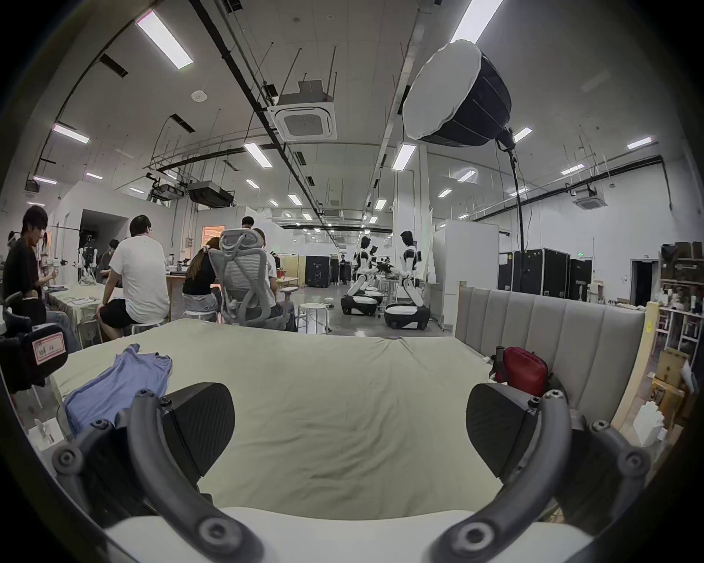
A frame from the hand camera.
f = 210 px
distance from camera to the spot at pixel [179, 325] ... 1072 millimeters.
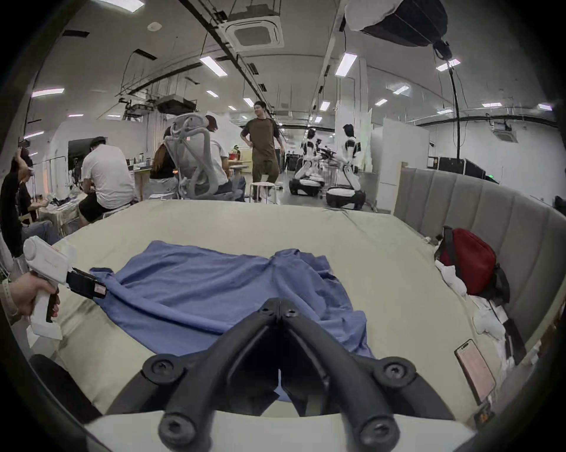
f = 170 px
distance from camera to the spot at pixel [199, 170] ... 1187 millimeters.
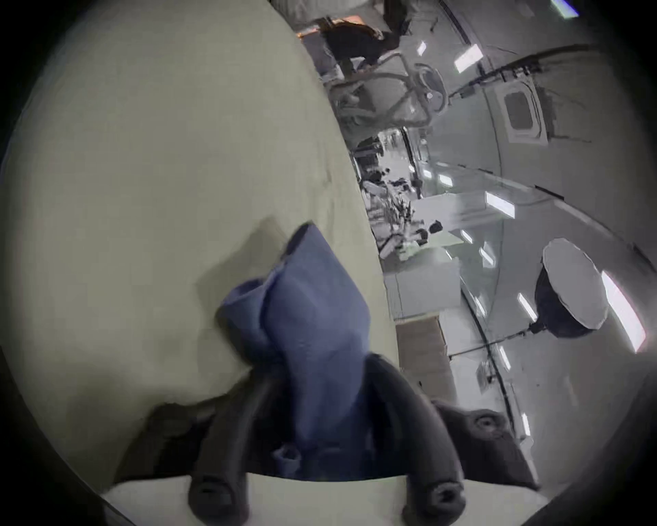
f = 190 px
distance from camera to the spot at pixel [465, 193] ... 4927 millimeters.
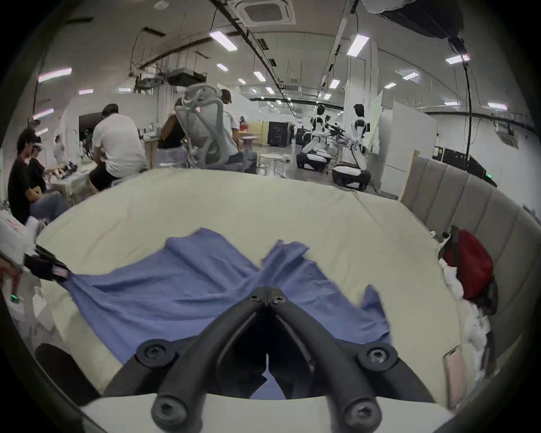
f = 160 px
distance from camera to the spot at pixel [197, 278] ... 294 millimeters.
